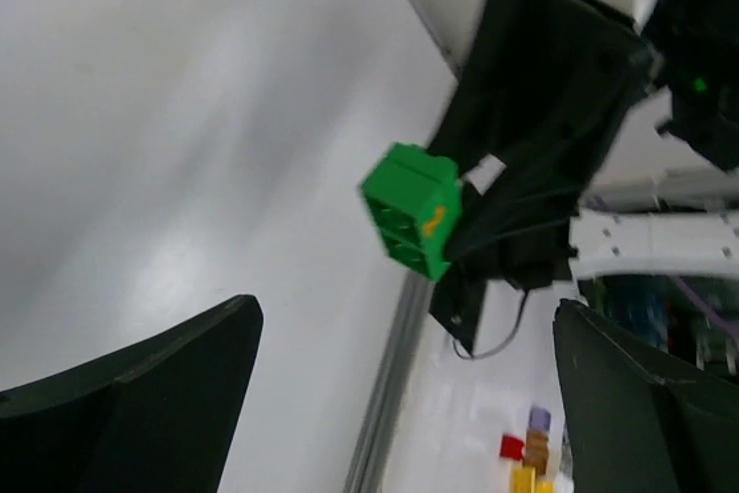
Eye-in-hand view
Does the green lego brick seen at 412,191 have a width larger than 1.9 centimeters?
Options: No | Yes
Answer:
Yes
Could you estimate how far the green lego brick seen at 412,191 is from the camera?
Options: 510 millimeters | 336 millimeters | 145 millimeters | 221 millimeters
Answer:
221 millimeters
